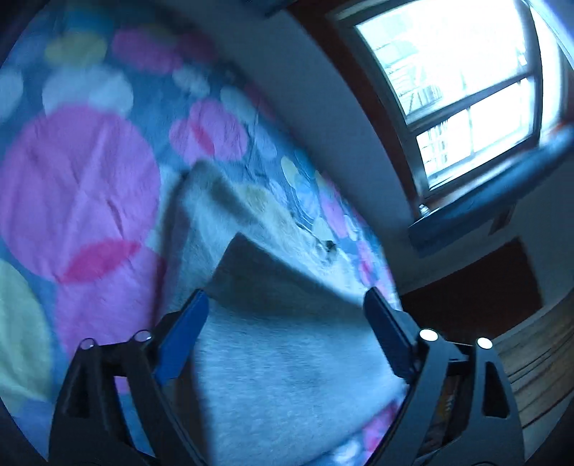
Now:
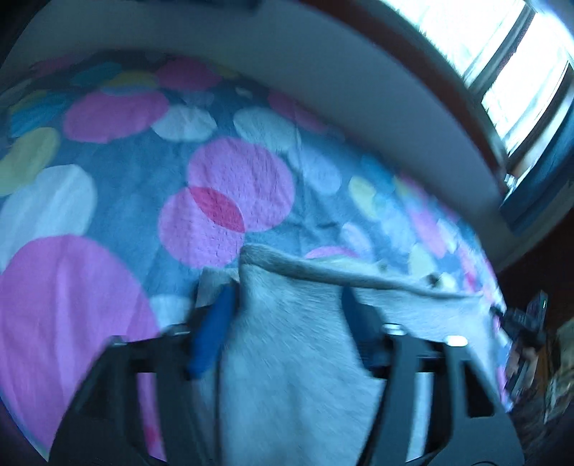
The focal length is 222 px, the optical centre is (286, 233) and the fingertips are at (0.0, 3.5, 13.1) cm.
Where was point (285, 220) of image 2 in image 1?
[237, 162]
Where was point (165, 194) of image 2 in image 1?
[175, 116]
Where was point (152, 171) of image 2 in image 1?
[169, 101]
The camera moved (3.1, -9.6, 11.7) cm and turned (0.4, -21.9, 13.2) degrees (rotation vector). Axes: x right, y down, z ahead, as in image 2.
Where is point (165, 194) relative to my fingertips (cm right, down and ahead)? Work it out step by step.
In image 1: (175, 116)
Lens distortion: too large to triangulate
Depth by eye ≈ 18.4 cm
Right of the camera ≈ -11.4 cm
Down from the camera ≈ -3.6 cm
Offset = (right, down, depth) - fingertips = (-11.4, -3.6, 18.4) - (0.0, 3.5, 13.1) = (-11.4, -7.1, 5.3) cm
Between the fingers? no
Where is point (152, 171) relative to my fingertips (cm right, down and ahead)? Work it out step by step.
In image 1: (169, 101)
Lens distortion: too large to triangulate
Depth by eye ≈ 18.8 cm
Right of the camera ≈ -13.5 cm
Down from the camera ≈ -6.2 cm
Offset = (right, down, depth) - fingertips = (-13.5, -6.2, 18.8) - (0.0, 3.5, 13.1) = (-13.5, -9.7, 5.7) cm
Between the fingers? no
